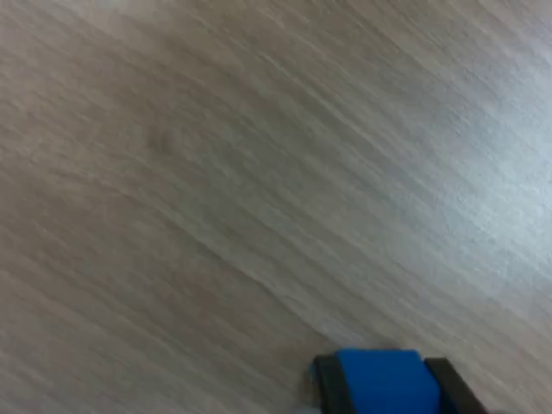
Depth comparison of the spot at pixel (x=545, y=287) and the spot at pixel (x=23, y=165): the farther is the spot at pixel (x=545, y=287).
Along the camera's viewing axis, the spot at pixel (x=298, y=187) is 159 mm out.
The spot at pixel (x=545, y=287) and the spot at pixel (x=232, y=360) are 104 mm apart.
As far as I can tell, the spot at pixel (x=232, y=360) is 163 mm from the camera.
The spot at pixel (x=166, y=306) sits 158 mm from the camera.
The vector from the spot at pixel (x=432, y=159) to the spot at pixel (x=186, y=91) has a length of 77 mm.
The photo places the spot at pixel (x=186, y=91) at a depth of 151 mm.
